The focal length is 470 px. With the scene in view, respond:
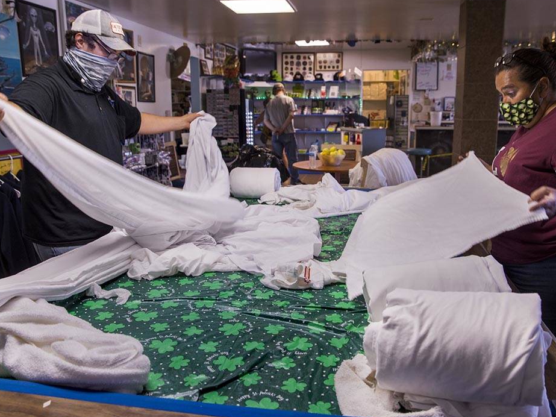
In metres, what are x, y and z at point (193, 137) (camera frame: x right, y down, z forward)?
(-0.55, -0.46, 3.07)

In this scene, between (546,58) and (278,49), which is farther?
(278,49)

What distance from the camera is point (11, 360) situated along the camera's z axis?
125cm

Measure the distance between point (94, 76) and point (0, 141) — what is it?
1.68 m

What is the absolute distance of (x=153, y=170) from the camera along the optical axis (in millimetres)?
5849

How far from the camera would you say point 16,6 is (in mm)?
3733

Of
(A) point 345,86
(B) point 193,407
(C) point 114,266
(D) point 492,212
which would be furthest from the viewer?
(A) point 345,86

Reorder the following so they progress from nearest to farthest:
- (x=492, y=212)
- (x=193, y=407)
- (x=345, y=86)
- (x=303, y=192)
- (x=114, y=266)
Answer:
(x=193, y=407)
(x=492, y=212)
(x=114, y=266)
(x=303, y=192)
(x=345, y=86)

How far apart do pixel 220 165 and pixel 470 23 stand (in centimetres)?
334

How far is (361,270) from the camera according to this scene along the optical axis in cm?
199

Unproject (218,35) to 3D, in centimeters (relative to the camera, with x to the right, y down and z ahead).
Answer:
(-91, -266, 730)

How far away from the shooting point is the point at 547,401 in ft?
3.35

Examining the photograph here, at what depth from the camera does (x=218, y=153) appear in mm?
3130

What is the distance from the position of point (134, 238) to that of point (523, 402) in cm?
189

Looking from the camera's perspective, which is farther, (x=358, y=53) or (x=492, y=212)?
(x=358, y=53)

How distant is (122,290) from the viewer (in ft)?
6.40

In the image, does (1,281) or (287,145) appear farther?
(287,145)

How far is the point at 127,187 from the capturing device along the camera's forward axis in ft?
7.24

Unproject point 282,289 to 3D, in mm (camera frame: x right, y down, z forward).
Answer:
(19, 344, 2000)

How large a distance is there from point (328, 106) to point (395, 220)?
28.7 feet

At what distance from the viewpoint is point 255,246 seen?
2.44 meters

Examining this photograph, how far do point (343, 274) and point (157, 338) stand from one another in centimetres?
85

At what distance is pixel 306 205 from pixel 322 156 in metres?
2.03
